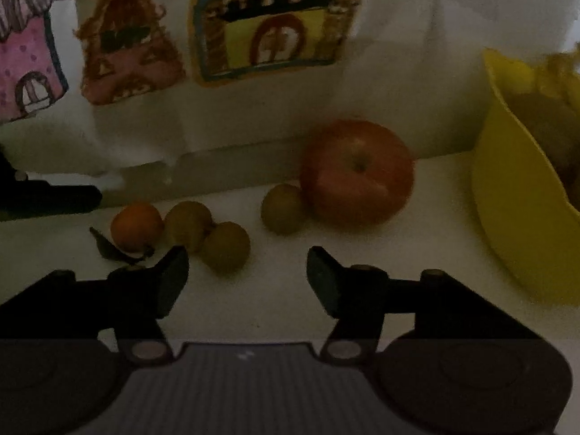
Query: Centered and lined up on top of the yellow-green fruit at (282, 206), would the apple extend past both ends of it?
Result: yes
Query: Is the statement that the yellow-green fruit at (282, 206) outsizes the apple in real life untrue?
Result: yes
